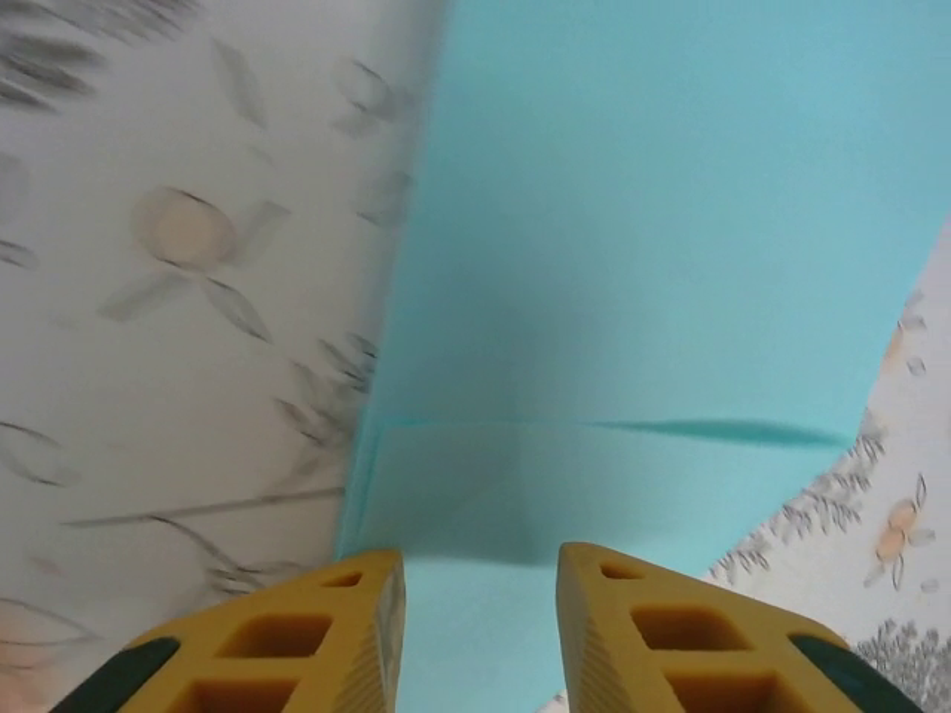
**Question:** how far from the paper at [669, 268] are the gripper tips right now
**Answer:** 2.3 inches

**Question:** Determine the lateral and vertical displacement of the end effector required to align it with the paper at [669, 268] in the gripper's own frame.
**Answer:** right 1.2 inches, up 1.7 inches

